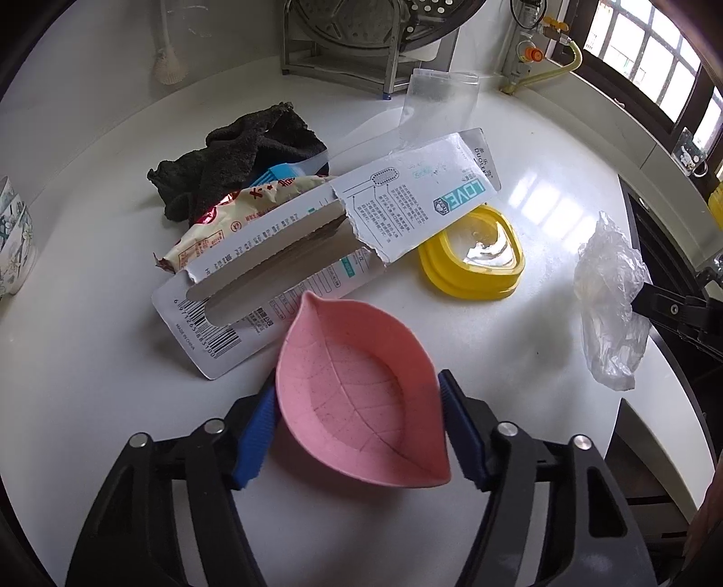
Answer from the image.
- Distance from camera to pixel (303, 202) minus distance to pixel (279, 392): what is it? Use a full sentence.
- Compared with pixel (279, 392), pixel (303, 202) is farther from the lens by 20 mm.
- Report the depth value at pixel (139, 225). Use a full sentence.
- The z-distance from the camera to pixel (139, 225) is 162 mm.
- Distance of pixel (412, 379) from the lens? Use a full sentence.
- Pixel (412, 379) lies at roughly 117 mm from the camera.
- I'd like to know which is nearer the camera: pixel (451, 137) or pixel (245, 246). Use a full sentence.
- Depth-wise, of pixel (451, 137) and pixel (245, 246), the nearer is pixel (245, 246).
